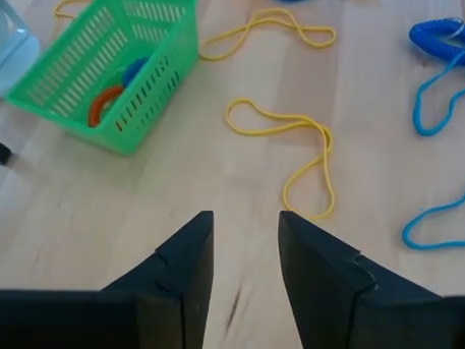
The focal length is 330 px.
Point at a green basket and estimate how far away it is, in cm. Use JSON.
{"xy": [111, 69], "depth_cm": 34.1}
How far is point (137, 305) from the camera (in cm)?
3.5
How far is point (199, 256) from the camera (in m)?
0.073
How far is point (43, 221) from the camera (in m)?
0.270
